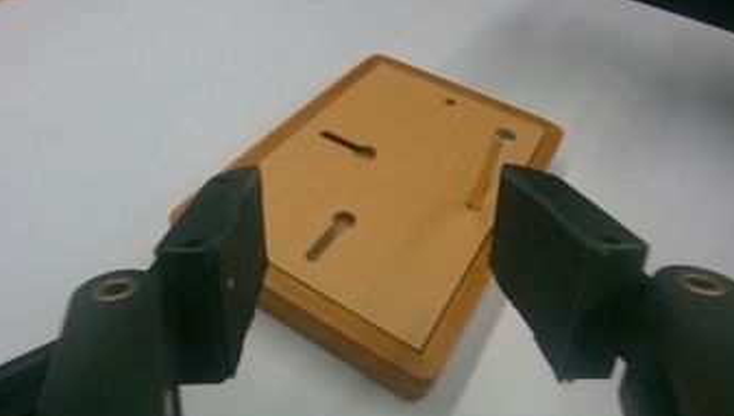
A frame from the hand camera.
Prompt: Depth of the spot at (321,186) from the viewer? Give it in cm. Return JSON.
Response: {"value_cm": 21.4}

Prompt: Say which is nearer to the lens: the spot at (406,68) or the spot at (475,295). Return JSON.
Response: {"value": "spot at (475,295)"}

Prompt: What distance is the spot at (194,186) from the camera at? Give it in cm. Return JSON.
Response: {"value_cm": 23.0}

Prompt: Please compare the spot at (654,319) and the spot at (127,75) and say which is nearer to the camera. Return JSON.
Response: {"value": "spot at (654,319)"}

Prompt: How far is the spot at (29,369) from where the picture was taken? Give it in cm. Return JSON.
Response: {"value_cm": 6.5}

